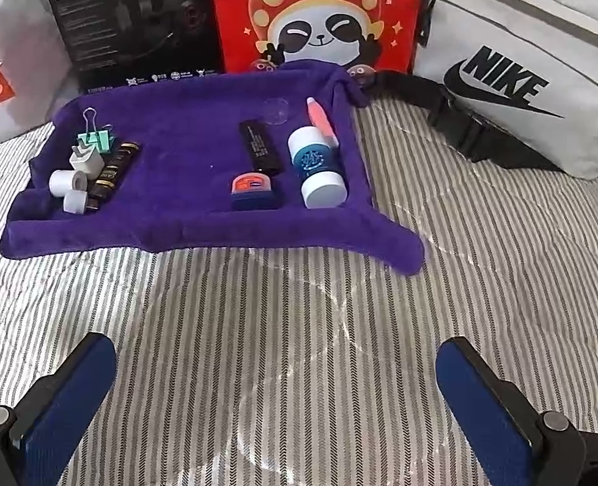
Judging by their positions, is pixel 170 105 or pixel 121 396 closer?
pixel 121 396

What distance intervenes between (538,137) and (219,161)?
1.124 ft

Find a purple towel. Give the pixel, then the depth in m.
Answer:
(184, 217), 0.278 m

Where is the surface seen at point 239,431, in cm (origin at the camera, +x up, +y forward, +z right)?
(-12.5, 22.5, -3.8)

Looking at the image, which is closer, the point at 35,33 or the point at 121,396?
the point at 121,396

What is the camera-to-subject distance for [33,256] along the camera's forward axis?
305 millimetres

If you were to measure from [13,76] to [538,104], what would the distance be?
0.603 meters

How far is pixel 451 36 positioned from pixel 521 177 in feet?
0.564

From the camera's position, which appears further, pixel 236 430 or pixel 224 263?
pixel 224 263

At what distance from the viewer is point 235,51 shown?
1.295ft

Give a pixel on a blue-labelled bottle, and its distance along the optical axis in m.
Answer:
[315,169], 0.300 m

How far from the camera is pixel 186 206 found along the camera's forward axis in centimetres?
32.7

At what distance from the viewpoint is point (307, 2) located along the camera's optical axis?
13.45 inches

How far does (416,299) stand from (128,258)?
0.790 feet

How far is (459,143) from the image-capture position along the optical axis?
0.361 metres

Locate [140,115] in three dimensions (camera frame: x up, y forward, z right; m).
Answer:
(0.151, 0.401, -0.187)

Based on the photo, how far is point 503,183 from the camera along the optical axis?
0.344 metres

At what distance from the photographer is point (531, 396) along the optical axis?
22.5 cm

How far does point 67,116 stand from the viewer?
0.373 meters
